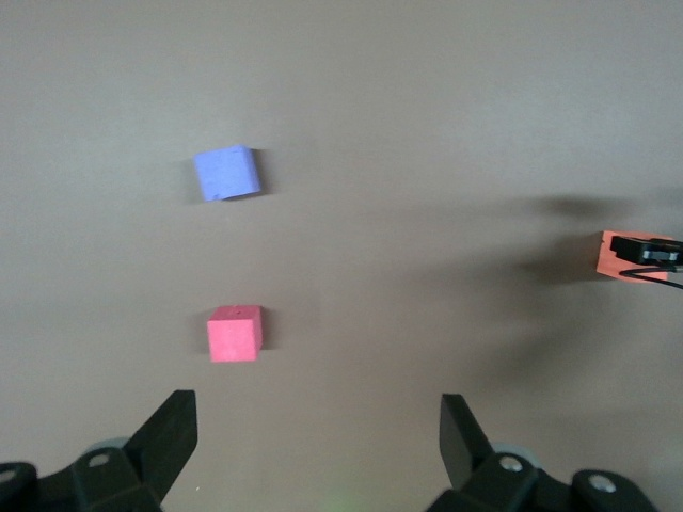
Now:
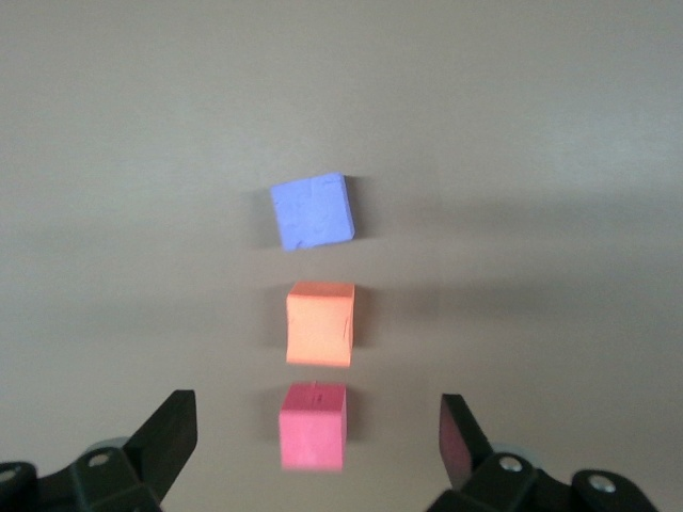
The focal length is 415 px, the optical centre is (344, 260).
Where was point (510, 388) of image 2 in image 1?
[379, 302]
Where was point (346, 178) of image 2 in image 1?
[251, 150]
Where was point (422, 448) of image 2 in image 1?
[318, 350]
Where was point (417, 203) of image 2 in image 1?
[305, 168]
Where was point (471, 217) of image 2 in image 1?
[343, 177]
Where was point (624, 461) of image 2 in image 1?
[460, 350]
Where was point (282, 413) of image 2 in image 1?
[209, 322]
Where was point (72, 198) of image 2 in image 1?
[36, 167]
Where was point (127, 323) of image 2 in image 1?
[86, 265]
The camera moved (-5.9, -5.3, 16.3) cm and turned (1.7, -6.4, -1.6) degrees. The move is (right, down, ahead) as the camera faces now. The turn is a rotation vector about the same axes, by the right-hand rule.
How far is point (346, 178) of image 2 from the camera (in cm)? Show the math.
Match in image 1: (251, 150)
Lens distortion: small
With the camera's turn undone = (251, 150) rotated by (-1.7, 6.4, 1.6) degrees = (302, 163)
Parallax in x = 302 - 346 = -44 px
Pixels from centre = 302 - 344 = -42 px
Depth = (focal length × move right - pixels from centre × move ahead) / parallax = (415 × (-5.9) - (-42) × 16.3) / (-44) = (-2448.5 - (-684.6)) / (-44) = -1763.9 / (-44) = 40.1 cm
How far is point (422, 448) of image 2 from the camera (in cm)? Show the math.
Match in image 1: (318, 350)
Lens distortion: small
With the camera's turn undone = (318, 350) rotated by (-1.7, 6.4, 1.6) degrees = (362, 363)
Parallax in y = 363 - 448 = -85 px
Pixels from centre = 363 - 260 = 103 px
Depth = (focal length × move down - pixels from centre × move ahead) / parallax = (415 × (-5.3) - 103 × 16.3) / (-85) = (-2199.5 - 1678.9) / (-85) = -3878.4 / (-85) = 45.6 cm
